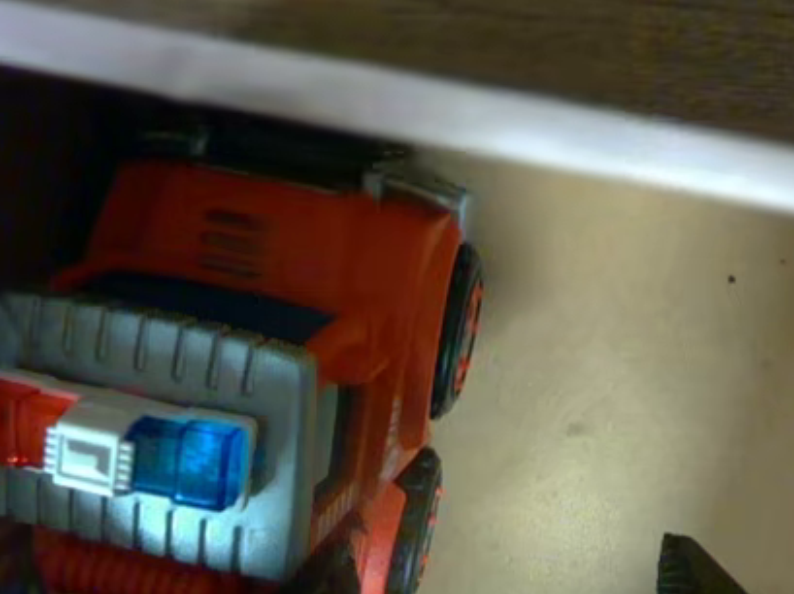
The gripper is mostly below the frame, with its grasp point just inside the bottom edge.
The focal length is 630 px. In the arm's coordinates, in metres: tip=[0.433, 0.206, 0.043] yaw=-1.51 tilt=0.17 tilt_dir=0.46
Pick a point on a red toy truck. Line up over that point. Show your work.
Red toy truck: at (208, 385)
Going straight down, the gripper lands at: (507, 435)
Error right in the image ~ -0.035 m
Error up in the image ~ 0.032 m
Image right, in the arm's axes = (cos(yaw), sin(yaw)) = (cos(-1.51), sin(-1.51)) = (0.061, -0.998)
Image up, in the arm's axes = (-sin(yaw), cos(yaw)) = (0.998, 0.061)
Move = error right * image right + error up * image up = -0.035 * (0.061, -0.998) + 0.032 * (0.998, 0.061) = (0.030, 0.037) m
Goal = tip + move = (0.433, 0.206) + (0.030, 0.037) = (0.463, 0.243) m
Distance to move = sqrt(0.030**2 + 0.037**2) = 0.048 m
Already lined up (within 0.02 m)? 0.048 >= 0.02, so no
